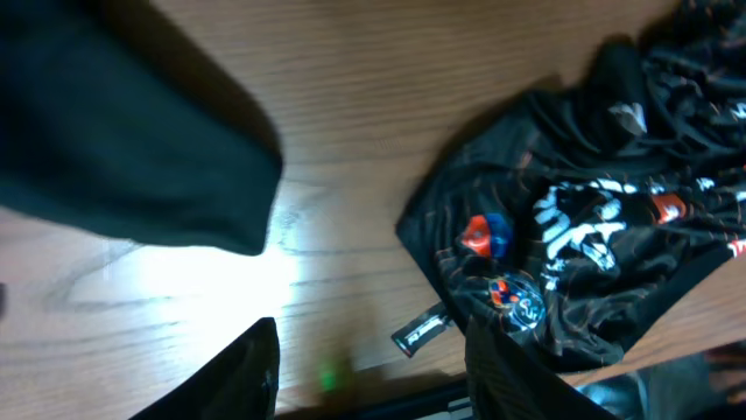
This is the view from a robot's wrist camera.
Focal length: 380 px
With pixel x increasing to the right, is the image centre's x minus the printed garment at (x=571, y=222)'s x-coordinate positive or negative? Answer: negative
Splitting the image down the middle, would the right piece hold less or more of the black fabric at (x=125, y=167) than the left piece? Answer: less
